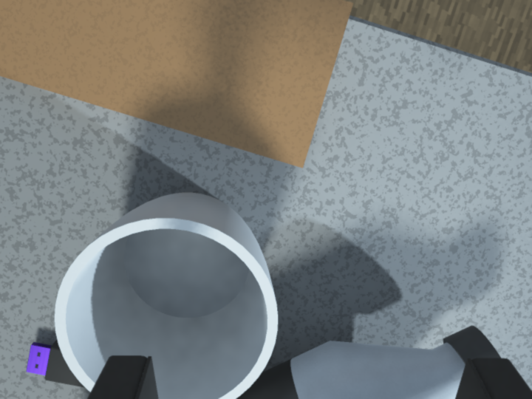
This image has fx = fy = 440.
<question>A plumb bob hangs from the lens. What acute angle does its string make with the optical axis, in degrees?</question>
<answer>About 13°</answer>
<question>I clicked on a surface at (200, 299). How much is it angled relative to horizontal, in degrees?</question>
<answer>About 0°</answer>
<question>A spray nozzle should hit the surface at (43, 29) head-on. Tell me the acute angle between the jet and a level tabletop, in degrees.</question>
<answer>About 77°</answer>
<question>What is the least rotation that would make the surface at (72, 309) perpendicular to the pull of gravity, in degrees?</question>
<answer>About 90°</answer>
